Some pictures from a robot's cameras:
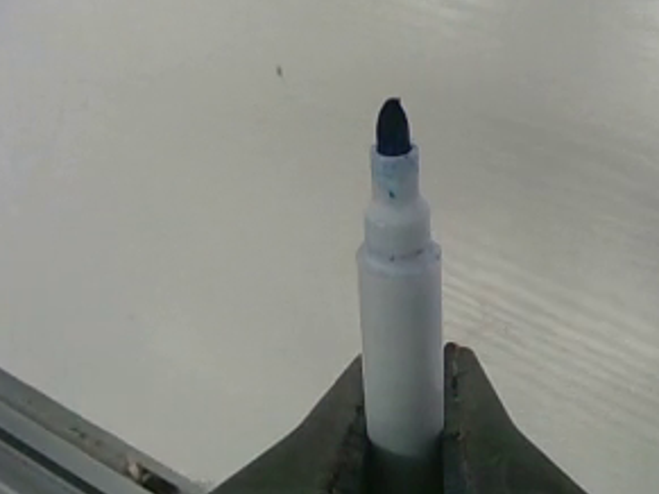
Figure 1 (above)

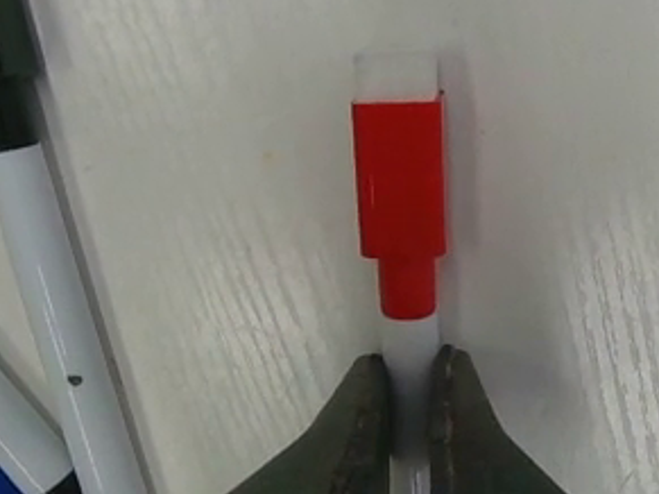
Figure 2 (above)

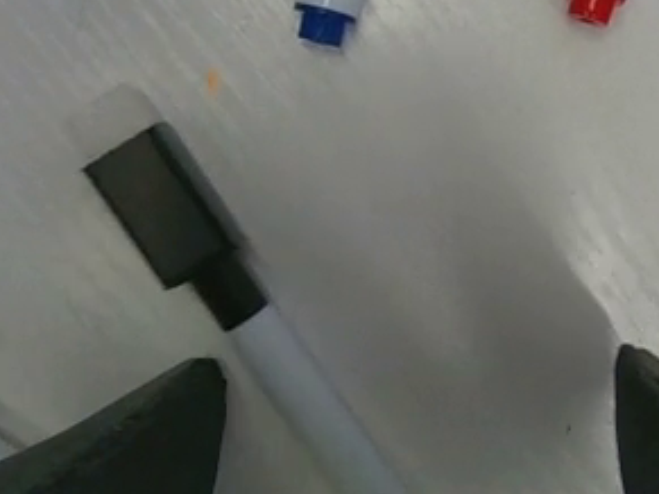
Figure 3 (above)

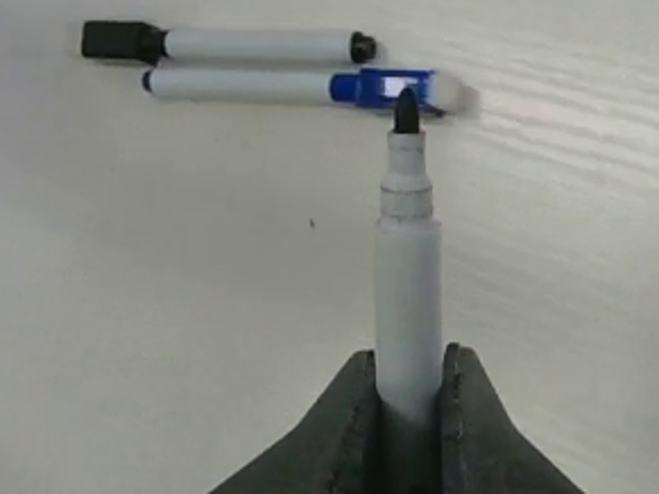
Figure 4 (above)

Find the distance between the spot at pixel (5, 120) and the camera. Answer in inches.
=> approximately 13.2 inches
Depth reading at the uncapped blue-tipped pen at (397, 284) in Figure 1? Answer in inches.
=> approximately 3.7 inches
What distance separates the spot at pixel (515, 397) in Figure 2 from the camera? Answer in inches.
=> approximately 5.9 inches
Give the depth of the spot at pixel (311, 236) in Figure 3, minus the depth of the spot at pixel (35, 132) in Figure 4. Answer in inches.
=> -7.0 inches
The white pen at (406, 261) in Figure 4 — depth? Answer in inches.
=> approximately 4.7 inches
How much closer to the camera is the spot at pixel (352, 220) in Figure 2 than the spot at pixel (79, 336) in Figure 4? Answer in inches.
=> 6.7 inches
